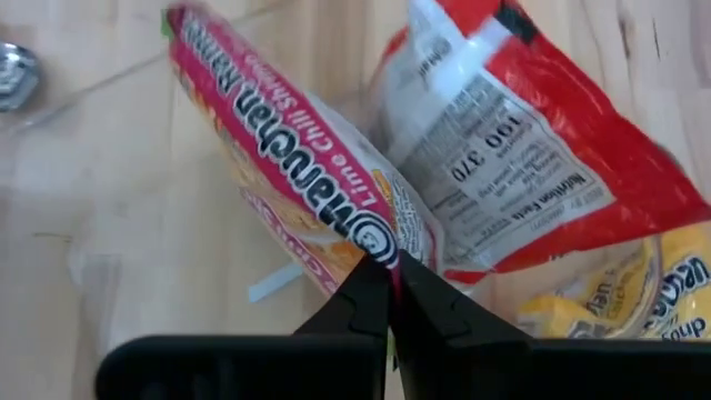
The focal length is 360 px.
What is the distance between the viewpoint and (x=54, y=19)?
0.791 feet

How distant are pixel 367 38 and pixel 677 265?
21.2 centimetres

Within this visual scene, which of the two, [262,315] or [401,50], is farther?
[262,315]

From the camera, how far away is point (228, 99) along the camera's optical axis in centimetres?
10.5

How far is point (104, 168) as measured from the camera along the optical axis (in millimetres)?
224

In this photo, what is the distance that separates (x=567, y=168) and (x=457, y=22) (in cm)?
5.5

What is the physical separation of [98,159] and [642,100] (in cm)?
35.0

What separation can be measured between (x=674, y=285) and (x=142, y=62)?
0.324 metres

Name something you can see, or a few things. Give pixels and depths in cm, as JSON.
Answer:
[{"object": "pink Lime Chili ramen packet", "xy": [300, 167], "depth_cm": 9.5}, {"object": "red packet", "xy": [522, 145], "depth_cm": 10.8}]

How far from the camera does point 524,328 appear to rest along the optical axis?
0.545 feet

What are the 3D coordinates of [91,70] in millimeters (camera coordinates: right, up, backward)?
(-174, 86, -235)

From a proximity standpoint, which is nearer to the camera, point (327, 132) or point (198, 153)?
point (327, 132)

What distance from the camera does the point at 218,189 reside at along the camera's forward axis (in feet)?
0.724

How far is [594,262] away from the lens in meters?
0.214

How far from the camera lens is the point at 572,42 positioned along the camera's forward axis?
0.238 m

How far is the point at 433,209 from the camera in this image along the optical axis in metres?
0.136

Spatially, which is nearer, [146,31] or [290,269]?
[290,269]

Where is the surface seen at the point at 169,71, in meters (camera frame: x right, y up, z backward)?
(-0.122, 0.085, -0.235)
